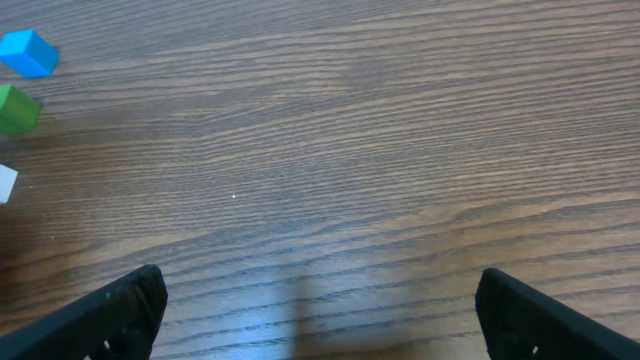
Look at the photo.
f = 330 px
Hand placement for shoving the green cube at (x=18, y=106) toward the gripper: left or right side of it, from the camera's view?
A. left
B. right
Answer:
A
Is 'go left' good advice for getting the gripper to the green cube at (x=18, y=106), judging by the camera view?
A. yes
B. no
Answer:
A
